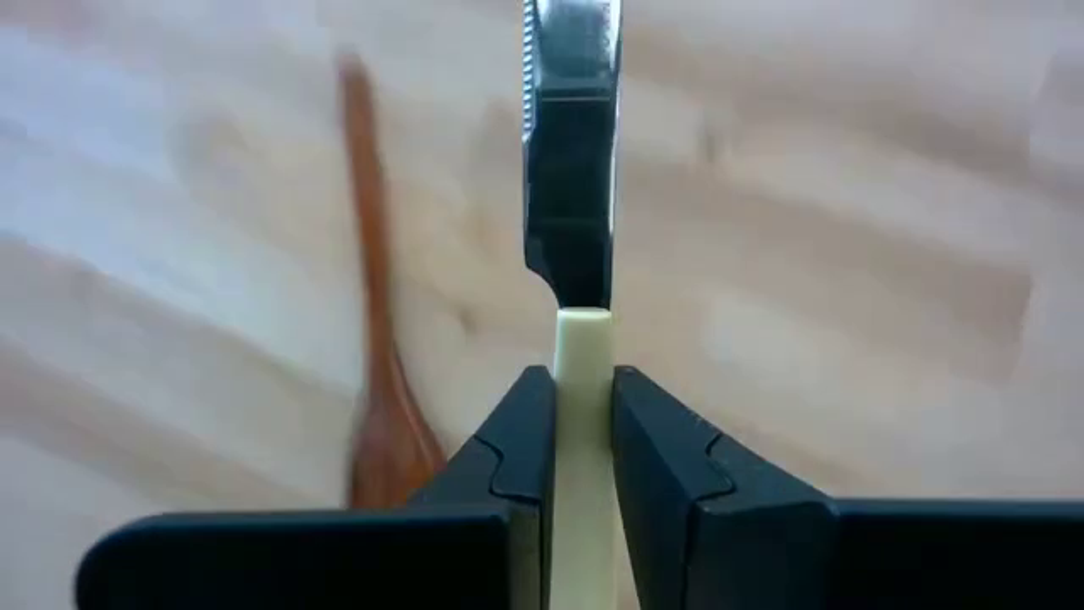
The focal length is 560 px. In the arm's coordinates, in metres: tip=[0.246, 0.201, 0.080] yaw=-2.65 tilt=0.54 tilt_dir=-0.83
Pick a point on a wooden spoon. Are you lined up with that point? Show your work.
Wooden spoon: pixel (397, 454)
Where the gripper would land: (592, 396)
Error right in the picture ≈ -0.077 m
Error up in the picture ≈ -0.022 m
Picture right, in the arm's axes = (cos(yaw), sin(yaw)) = (cos(-2.65), sin(-2.65)) = (-0.882, -0.472)
Picture up, in the arm's axes = (-sin(yaw), cos(yaw)) = (0.472, -0.882)
Move = error right × picture right + error up × picture up = -0.077 × (-0.882, -0.472) + (-0.022) × (0.472, -0.882) = (0.058, 0.056) m
Goal = tip + move = (0.246, 0.201) + (0.058, 0.056) = (0.304, 0.257) m
Distance to move = √(0.058² + 0.056²) = 0.081 m
Lined up (within 0.02 m)? 0.081 ≥ 0.02, so no
